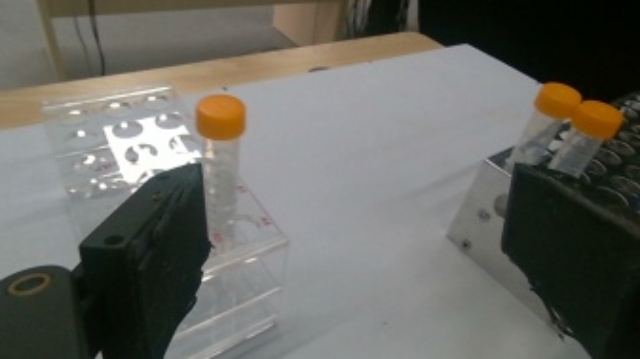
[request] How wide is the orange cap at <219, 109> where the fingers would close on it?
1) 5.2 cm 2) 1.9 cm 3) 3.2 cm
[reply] 2)
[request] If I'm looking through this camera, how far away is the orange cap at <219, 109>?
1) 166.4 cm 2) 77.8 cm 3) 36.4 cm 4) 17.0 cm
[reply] 4)
